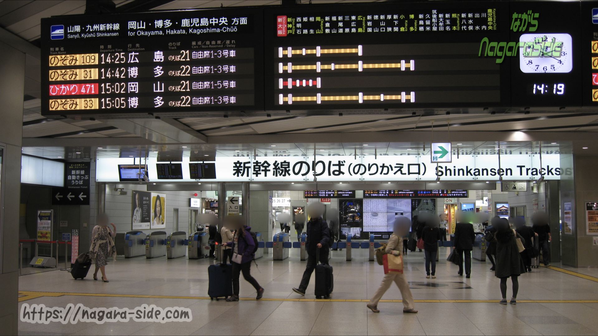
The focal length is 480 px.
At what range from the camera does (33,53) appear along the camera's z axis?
6207 millimetres

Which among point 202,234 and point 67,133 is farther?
point 202,234

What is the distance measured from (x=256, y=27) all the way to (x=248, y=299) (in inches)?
197

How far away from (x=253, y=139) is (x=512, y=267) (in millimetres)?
6609

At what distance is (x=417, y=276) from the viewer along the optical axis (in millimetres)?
11758

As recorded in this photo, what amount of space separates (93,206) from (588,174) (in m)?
15.9

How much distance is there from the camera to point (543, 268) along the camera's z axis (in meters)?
13.7

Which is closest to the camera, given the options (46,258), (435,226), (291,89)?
(291,89)

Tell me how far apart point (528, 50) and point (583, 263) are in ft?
36.4

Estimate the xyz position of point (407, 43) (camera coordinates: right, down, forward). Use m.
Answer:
(1.11, -1.28, 4.97)

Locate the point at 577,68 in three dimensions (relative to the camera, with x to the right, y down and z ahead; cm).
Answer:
(279, -100, 485)

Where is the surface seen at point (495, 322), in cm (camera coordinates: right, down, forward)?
(265, 209, 654)

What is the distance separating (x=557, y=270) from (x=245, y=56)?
37.9 ft

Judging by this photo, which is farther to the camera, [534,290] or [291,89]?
[534,290]

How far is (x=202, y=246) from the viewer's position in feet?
56.9

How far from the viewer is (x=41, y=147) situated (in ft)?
43.2

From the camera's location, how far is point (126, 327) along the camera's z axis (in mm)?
6348

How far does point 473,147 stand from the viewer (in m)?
13.1

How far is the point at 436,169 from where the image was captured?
1488 centimetres

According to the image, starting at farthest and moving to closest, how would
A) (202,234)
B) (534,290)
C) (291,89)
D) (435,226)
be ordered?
(202,234), (435,226), (534,290), (291,89)

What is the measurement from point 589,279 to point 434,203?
28.1ft

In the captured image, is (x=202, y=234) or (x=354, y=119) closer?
(x=354, y=119)

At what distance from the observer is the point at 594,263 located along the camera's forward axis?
13617 millimetres
